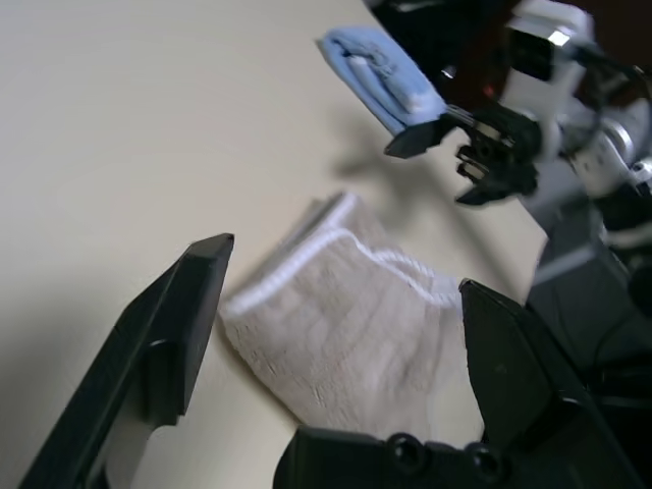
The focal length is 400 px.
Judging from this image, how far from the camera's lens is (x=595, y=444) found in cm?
7.2

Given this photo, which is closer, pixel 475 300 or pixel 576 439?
pixel 576 439

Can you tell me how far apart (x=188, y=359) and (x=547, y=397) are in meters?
0.07

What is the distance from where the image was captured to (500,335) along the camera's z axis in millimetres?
100

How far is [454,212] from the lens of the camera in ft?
1.83

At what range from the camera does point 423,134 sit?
14.52 inches

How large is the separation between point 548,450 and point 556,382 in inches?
0.59

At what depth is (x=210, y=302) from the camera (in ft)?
0.31

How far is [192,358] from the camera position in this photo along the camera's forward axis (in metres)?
0.08

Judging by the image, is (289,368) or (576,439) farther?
(289,368)

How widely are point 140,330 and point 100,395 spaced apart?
1.5 centimetres

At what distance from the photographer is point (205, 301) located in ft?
0.30

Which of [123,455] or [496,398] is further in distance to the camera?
[496,398]

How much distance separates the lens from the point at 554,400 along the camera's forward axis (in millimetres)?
78

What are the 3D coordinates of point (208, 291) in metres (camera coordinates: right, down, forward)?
(-0.027, 0.010, 0.092)

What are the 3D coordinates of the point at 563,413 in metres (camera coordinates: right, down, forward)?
(0.047, 0.033, 0.078)

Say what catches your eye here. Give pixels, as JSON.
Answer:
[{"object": "towel", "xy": [347, 336]}]

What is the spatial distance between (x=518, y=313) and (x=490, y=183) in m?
0.28
